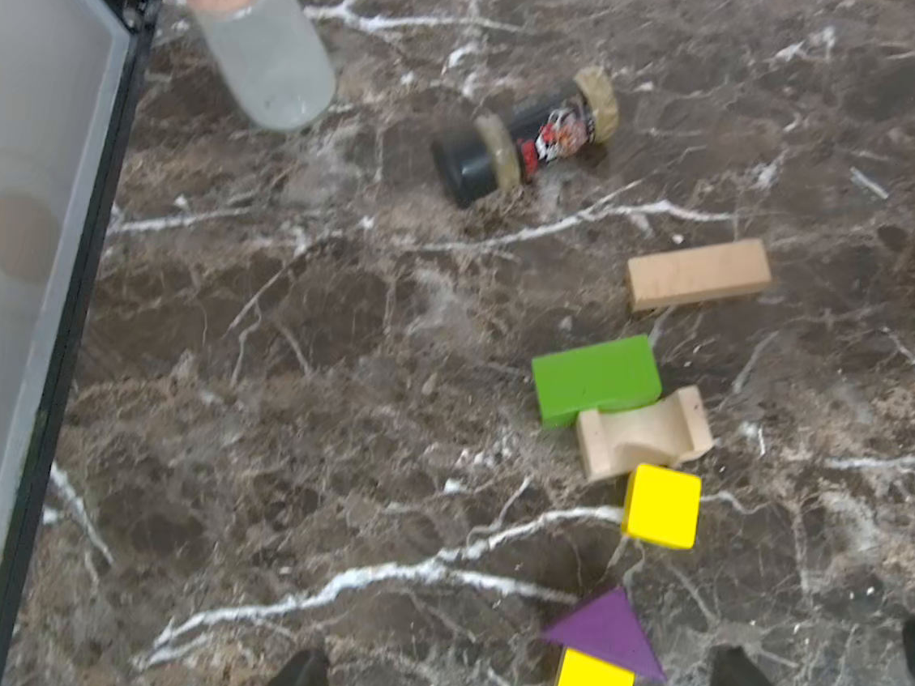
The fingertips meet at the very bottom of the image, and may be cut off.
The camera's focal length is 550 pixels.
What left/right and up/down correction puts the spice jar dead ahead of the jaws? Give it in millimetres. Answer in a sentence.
Translate 5 millimetres to the right and 60 millimetres up.
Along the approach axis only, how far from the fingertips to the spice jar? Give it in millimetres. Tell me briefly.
Close to 267 millimetres.
